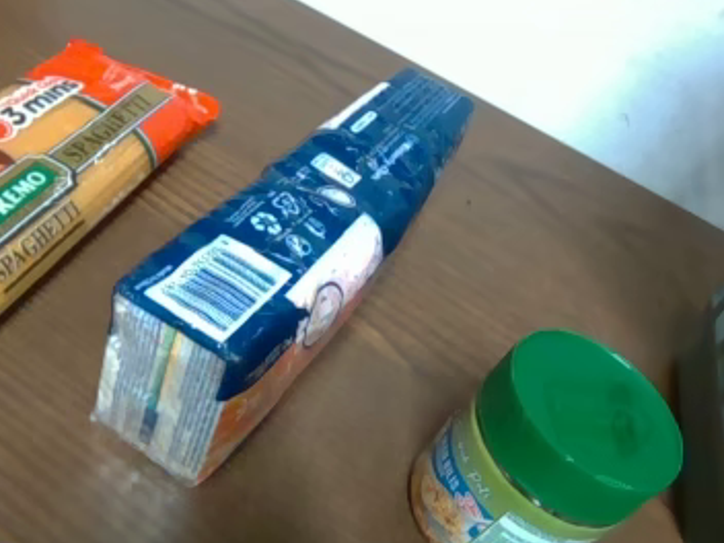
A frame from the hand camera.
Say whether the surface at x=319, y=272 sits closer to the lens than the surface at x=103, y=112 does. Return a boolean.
true
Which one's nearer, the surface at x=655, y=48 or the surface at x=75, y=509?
the surface at x=75, y=509
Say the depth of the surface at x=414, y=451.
0.298 meters
